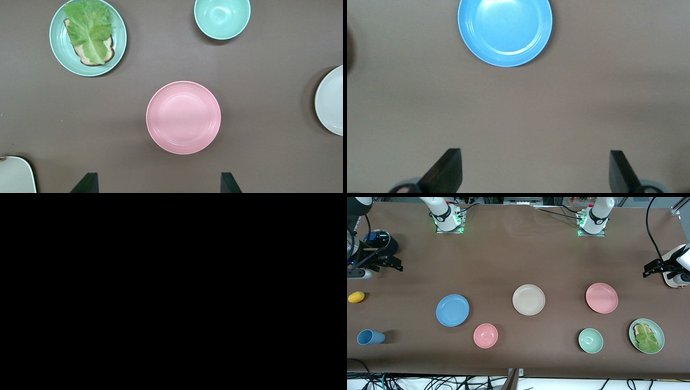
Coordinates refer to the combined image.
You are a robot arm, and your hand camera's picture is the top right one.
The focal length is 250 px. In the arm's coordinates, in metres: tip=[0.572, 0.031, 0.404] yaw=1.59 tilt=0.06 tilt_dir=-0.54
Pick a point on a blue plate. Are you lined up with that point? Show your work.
Blue plate: pixel (504, 18)
Going straight down, the gripper lands at: (553, 61)
Error right in the image ~ -0.102 m
Error up in the image ~ 0.096 m
Image right, in the arm's axes = (cos(yaw), sin(yaw)) = (cos(1.59), sin(1.59)) = (-0.019, 1.000)
Image up, in the arm's axes = (-sin(yaw), cos(yaw)) = (-1.000, -0.019)
Move = error right * image right + error up * image up = -0.102 * (-0.019, 1.000) + 0.096 * (-1.000, -0.019) = (-0.094, -0.104) m
Target = tip + move = (0.572, 0.031) + (-0.094, -0.104) = (0.478, -0.073) m
Distance to move = sqrt((-0.094)**2 + (-0.104)**2) = 0.140 m
Lined up (within 0.02 m)? 0.140 >= 0.02, so no
